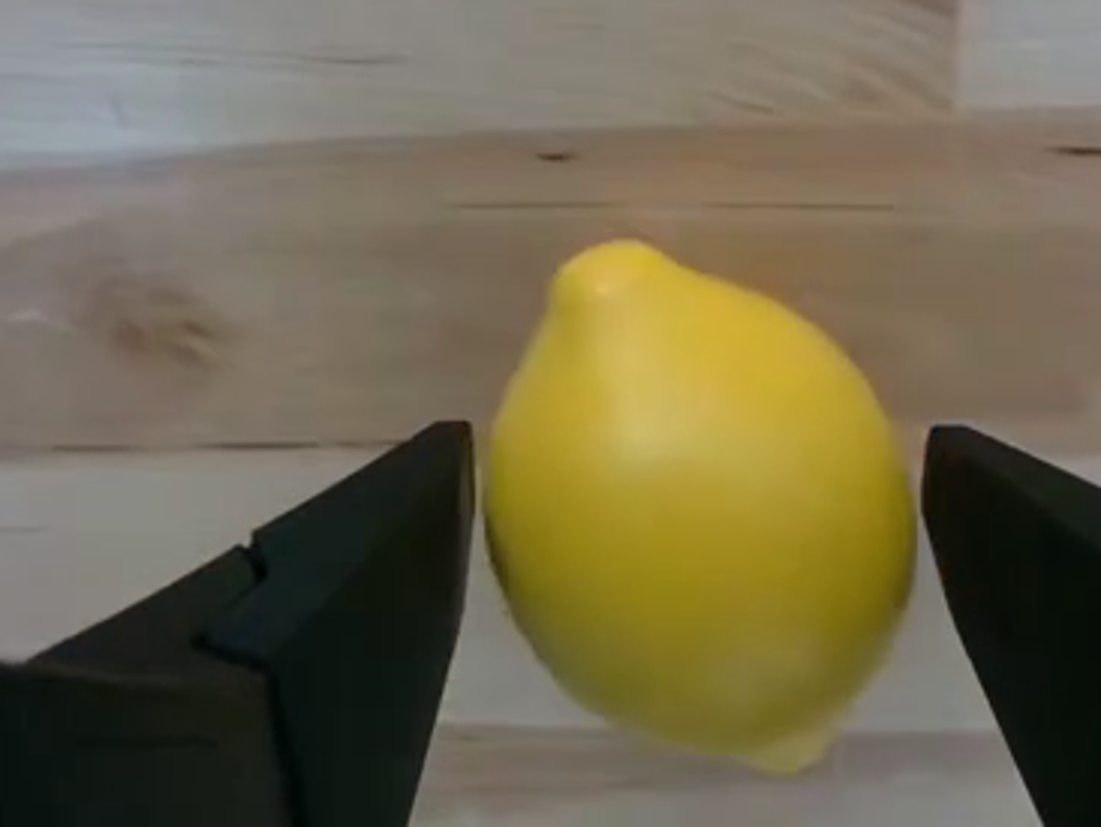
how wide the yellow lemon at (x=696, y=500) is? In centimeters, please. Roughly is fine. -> Roughly 5 cm.
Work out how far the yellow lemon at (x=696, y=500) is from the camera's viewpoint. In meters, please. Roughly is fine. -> 0.10 m from the camera.
